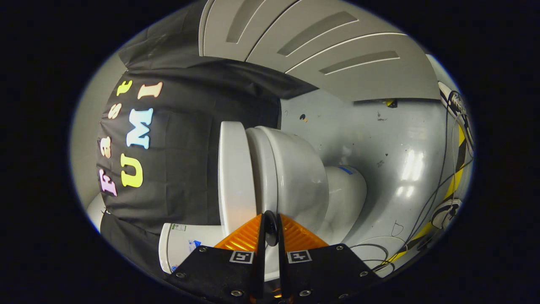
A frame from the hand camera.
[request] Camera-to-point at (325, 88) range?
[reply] approximately 36.1 centimetres
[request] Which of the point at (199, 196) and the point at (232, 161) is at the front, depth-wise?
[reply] the point at (232, 161)
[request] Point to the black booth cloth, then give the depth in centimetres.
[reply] (181, 139), 85.5 centimetres
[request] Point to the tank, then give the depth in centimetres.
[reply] (185, 247), 29.1 centimetres
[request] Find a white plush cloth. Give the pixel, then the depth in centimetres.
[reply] This photo doesn't show any white plush cloth.
